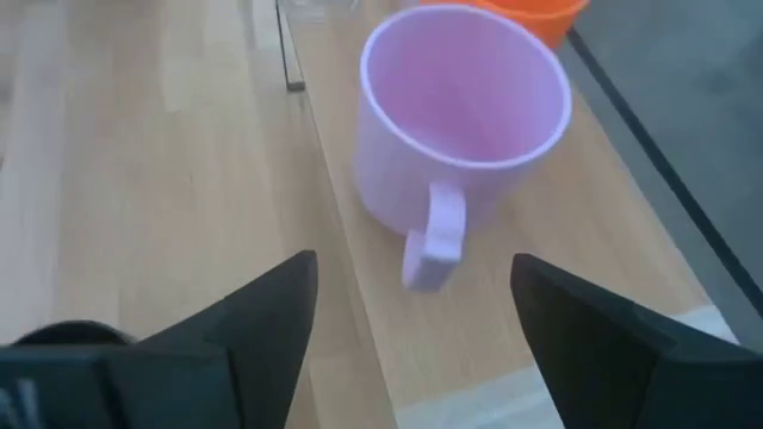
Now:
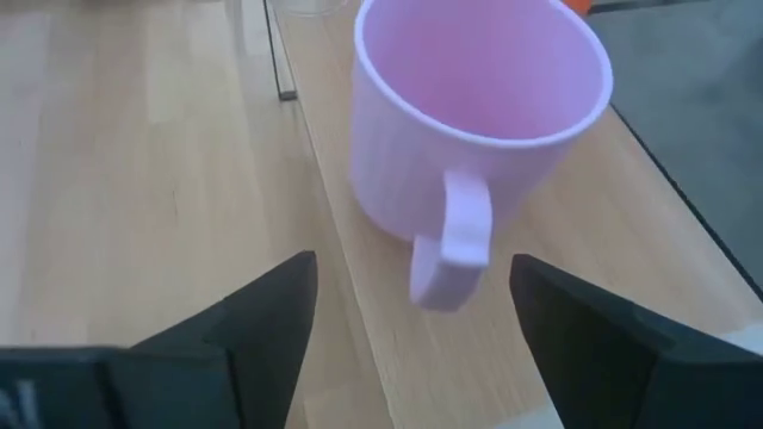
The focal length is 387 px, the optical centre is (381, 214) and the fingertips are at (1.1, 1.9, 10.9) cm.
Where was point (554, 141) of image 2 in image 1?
[518, 165]
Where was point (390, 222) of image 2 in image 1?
[388, 218]
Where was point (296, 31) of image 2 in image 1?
[307, 37]
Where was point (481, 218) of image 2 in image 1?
[456, 224]
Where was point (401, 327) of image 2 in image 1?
[395, 307]
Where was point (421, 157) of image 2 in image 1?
[411, 173]
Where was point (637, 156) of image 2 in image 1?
[610, 159]
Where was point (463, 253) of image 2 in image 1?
[441, 250]
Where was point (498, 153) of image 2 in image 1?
[474, 172]
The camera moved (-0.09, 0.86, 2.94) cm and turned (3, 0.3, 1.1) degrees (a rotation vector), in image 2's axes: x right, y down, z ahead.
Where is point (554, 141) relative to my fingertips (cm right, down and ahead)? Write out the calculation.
Same point in image 1: (518, 165)
Lens distortion: small
Corrected for the turn = (518, 165) rotated by (-3, -0.3, -1.1) degrees = (514, 183)
Disparity in y = 183 - 141 = 42 px
Pixels from centre = 183 - 214 = -31 px
Depth = (focal length · move down - pixels from centre · move ahead) / disparity = (387 · 0.86 - (-31) · 2.94) / 42 = (332.82 - (-91.14)) / 42 = 423.96 / 42 = 10.1 cm
Right of the camera = (x - centre x) · depth / focal length = (554 - 381) · 10.1 / 387 = 4.5 cm
Down from the camera = (y - centre y) · depth / focal length = (141 - 214) · 10.1 / 387 = -1.9 cm
From the fingertips = (right, down, depth) - fingertips = (4.5, -1.9, 10.1) - (1.1, 1.9, 10.9) = (3.4, -3.8, -0.8) cm
Is that point where the fingertips would close? no
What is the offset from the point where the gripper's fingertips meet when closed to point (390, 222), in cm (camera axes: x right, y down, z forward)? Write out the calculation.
Same point in image 1: (388, 218)
Lens distortion: small
Corrected for the turn = (388, 218) rotated by (-3, -0.3, -1.1) degrees = (386, 238)
Disparity in y = 238 - 222 = 16 px
Pixels from centre = 238 - 214 = 24 px
Depth = (focal length · move down - pixels from centre · move ahead) / disparity = (387 · 0.86 - 24 · 2.94) / 16 = (332.82 - 70.56) / 16 = 262.26 / 16 = 16.4 cm
Right of the camera = (x - centre x) · depth / focal length = (390 - 381) · 16.4 / 387 = 0.4 cm
Down from the camera = (y - centre y) · depth / focal length = (222 - 214) · 16.4 / 387 = 0.3 cm
From the fingertips = (right, down, depth) - fingertips = (0.4, 0.3, 16.4) - (1.1, 1.9, 10.9) = (-0.7, -1.6, 5.5) cm
Is that point where the fingertips would close? no
